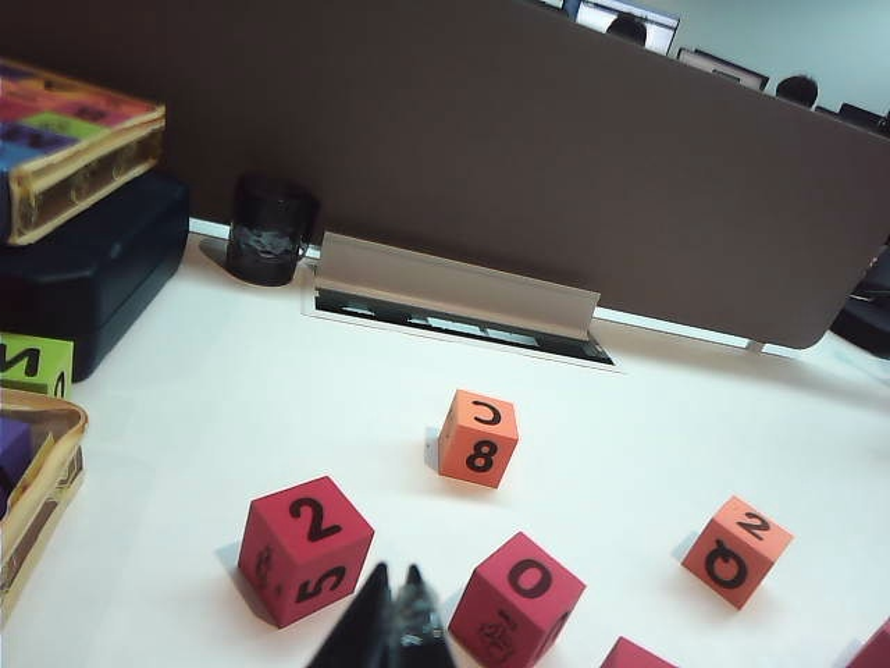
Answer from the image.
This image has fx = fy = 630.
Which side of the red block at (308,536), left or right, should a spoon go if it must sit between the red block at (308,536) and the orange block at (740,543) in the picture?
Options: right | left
right

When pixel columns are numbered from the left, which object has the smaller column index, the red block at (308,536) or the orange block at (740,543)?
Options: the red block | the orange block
the red block

